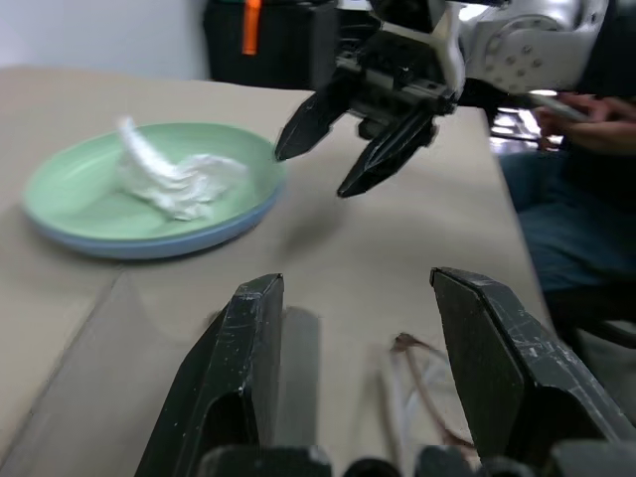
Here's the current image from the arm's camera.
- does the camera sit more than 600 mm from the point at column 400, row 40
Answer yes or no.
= no
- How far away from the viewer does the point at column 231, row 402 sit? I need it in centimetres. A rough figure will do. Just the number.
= 6
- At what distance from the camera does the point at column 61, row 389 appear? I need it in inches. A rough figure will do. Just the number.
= 7
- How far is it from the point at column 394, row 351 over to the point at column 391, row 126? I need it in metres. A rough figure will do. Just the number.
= 0.13
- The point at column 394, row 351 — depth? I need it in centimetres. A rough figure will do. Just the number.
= 22
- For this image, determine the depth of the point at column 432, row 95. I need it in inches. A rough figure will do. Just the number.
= 9
